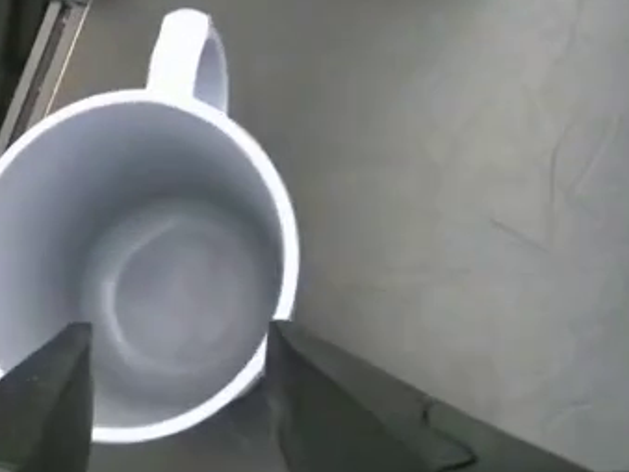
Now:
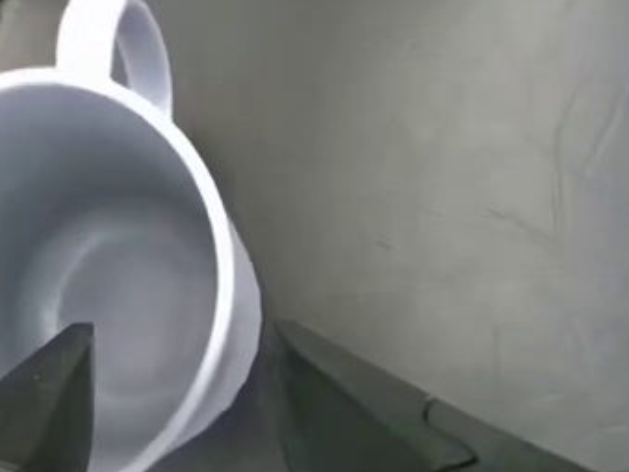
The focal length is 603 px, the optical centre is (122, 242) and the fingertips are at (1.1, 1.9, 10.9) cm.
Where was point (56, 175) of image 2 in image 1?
[129, 174]
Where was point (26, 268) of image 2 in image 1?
[88, 257]
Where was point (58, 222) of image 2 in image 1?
[122, 213]
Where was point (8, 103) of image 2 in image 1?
[102, 117]
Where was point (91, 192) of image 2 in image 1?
[154, 188]
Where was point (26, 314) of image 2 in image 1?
[87, 296]
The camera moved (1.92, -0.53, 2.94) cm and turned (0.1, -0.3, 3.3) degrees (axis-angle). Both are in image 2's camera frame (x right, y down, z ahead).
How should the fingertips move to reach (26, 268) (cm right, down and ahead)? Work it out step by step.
In image 1: (88, 257)
Lens distortion: small
Corrected for the turn = (88, 257) rotated by (-0.1, 0.3, -3.3) degrees = (92, 260)
Parallax in x = 92 - 26 = 66 px
Pixels from centre = 92 - 122 = -30 px
Depth = (focal length * move right - pixels from centre * move ahead) / parallax = (603 * 1.92 - (-30) * 2.94) / 66 = (1157.76 - (-88.2)) / 66 = 1245.96 / 66 = 18.9 cm
Right of the camera = (x - centre x) * depth / focal length = (26 - 122) * 18.9 / 603 = -3.0 cm
Down from the camera = (y - centre y) * depth / focal length = (268 - 242) * 18.9 / 603 = 0.8 cm
From the fingertips = (right, down, depth) - fingertips = (-3.0, 0.8, 18.9) - (1.1, 1.9, 10.9) = (-4.1, -1.1, 8.0) cm
Between the fingers? no
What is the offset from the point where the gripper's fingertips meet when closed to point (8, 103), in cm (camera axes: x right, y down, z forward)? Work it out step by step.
In image 1: (102, 117)
Lens distortion: small
Corrected for the turn = (102, 117) rotated by (-0.1, 0.3, -3.3) degrees = (98, 119)
Parallax in x = 98 - 8 = 90 px
Pixels from centre = 98 - 122 = -24 px
Depth = (focal length * move right - pixels from centre * move ahead) / parallax = (603 * 1.92 - (-24) * 2.94) / 90 = (1157.76 - (-70.56)) / 90 = 1228.32 / 90 = 13.6 cm
Right of the camera = (x - centre x) * depth / focal length = (8 - 122) * 13.6 / 603 = -2.6 cm
Down from the camera = (y - centre y) * depth / focal length = (103 - 242) * 13.6 / 603 = -3.1 cm
From the fingertips = (right, down, depth) - fingertips = (-2.6, -3.1, 13.6) - (1.1, 1.9, 10.9) = (-3.7, -5.0, 2.7) cm
Between the fingers? no
